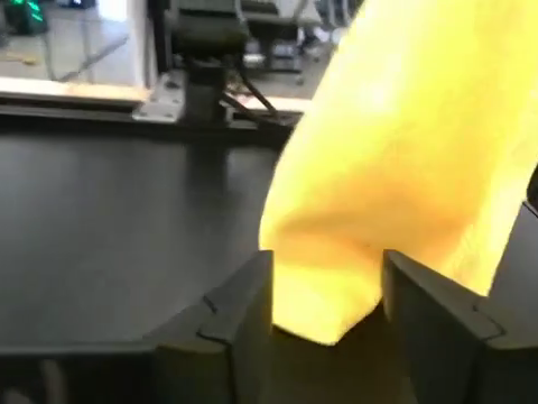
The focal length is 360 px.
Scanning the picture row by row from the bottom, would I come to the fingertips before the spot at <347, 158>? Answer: yes
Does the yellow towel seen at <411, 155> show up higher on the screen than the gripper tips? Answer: yes
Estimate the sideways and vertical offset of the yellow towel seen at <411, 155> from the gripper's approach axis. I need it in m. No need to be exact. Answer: 0.03 m to the right and 0.03 m up
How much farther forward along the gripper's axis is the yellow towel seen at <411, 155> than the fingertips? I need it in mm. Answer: 39 mm
